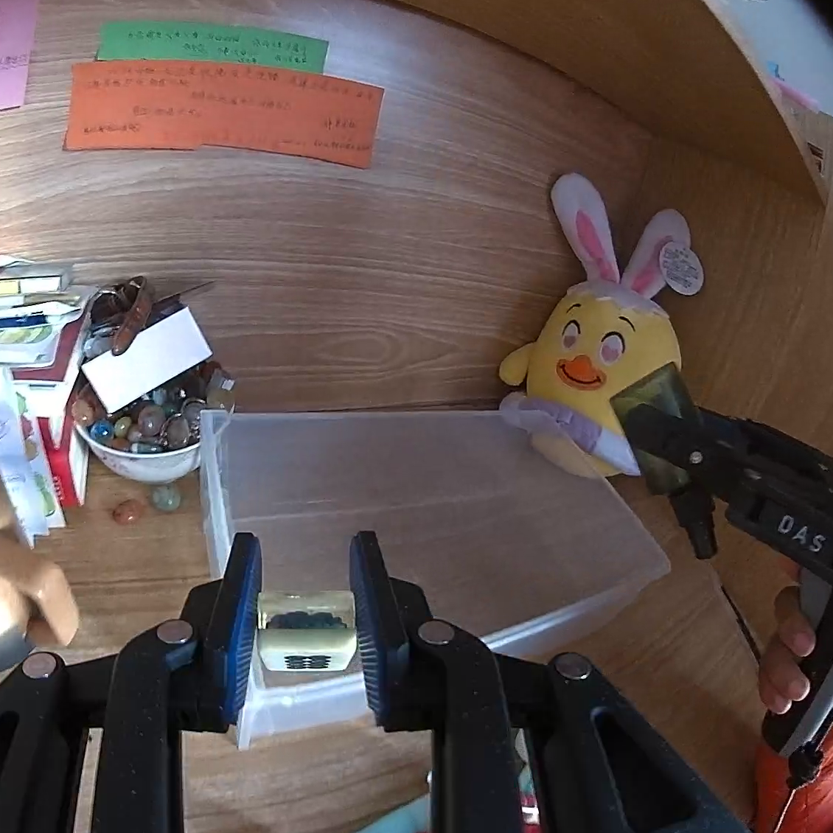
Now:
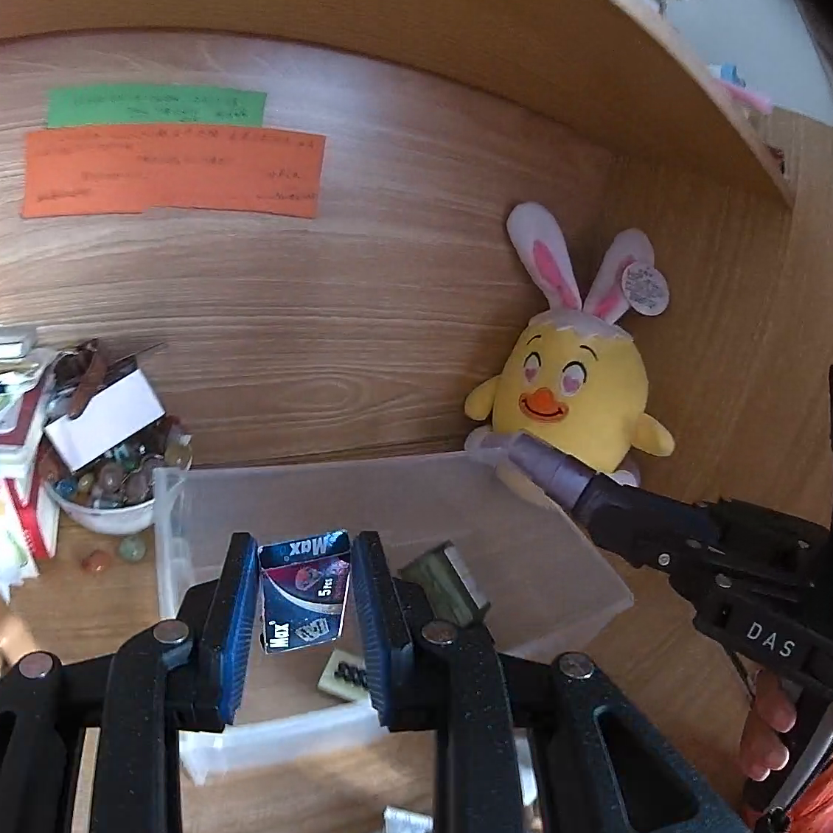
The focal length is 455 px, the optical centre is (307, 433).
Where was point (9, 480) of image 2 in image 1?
[43, 420]
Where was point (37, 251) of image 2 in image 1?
[79, 185]
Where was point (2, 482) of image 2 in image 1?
[34, 422]
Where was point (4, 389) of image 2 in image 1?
[44, 319]
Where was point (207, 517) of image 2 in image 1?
[247, 467]
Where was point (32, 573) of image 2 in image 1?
[59, 523]
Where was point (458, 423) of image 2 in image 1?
[493, 387]
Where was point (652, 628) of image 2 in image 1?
[676, 602]
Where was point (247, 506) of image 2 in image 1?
[286, 458]
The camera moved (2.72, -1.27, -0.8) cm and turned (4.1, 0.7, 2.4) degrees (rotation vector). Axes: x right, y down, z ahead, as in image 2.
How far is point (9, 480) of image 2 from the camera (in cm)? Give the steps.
In image 1: (43, 420)
Lens distortion: too large to triangulate
Depth ≈ 22.1 cm
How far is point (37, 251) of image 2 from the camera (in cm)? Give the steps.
In image 1: (79, 185)
Lens distortion: too large to triangulate
Depth ≈ 25.1 cm
